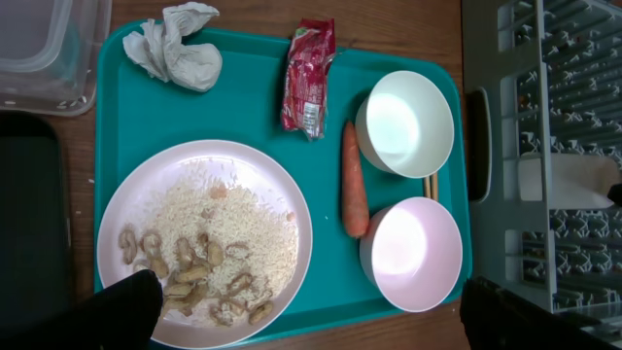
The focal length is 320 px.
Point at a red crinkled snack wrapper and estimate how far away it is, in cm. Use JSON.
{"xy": [312, 49], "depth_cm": 33.7}
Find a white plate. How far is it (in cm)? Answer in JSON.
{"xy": [229, 158], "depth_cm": 30.4}
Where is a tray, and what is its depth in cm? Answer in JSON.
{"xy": [156, 116], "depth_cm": 29.5}
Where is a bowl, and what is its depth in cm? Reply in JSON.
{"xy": [411, 243], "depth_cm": 37.2}
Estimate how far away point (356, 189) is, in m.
0.340
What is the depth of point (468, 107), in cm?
44.1
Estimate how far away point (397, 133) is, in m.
0.382
